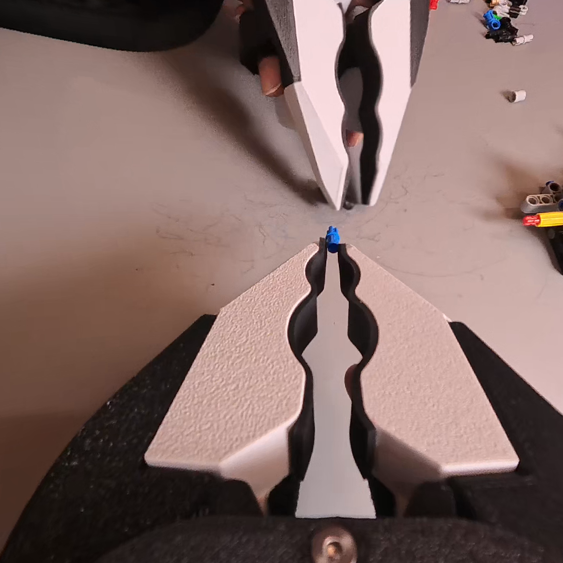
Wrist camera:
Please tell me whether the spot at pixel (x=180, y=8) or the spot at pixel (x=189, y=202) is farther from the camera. the spot at pixel (x=180, y=8)
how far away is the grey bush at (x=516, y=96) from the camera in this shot 248mm
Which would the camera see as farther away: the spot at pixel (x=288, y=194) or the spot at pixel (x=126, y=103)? the spot at pixel (x=126, y=103)
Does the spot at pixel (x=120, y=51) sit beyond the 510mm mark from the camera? nope
